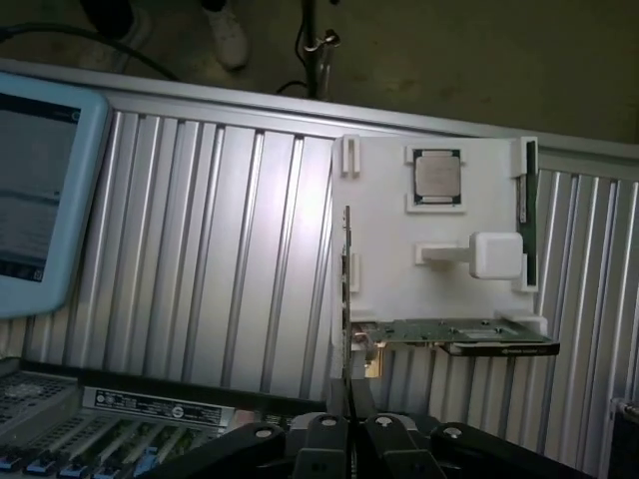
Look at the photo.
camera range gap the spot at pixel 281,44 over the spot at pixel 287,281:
87 cm
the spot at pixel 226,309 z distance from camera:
38 cm
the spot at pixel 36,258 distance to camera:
36 cm
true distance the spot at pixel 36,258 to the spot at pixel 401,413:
37 cm
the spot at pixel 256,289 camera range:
39 cm
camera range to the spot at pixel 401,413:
38 cm
